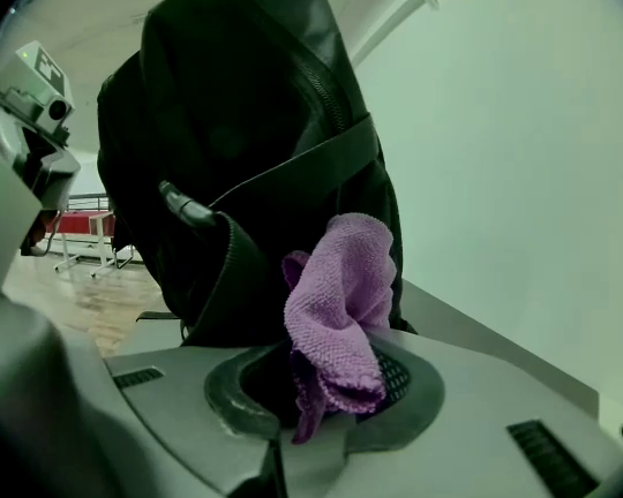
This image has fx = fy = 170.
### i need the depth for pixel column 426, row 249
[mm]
533

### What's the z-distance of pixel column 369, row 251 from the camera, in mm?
87

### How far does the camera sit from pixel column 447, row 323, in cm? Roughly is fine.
37

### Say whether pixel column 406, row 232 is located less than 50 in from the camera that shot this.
Yes

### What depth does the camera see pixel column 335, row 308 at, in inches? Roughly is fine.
3

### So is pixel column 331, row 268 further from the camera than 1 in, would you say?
Yes

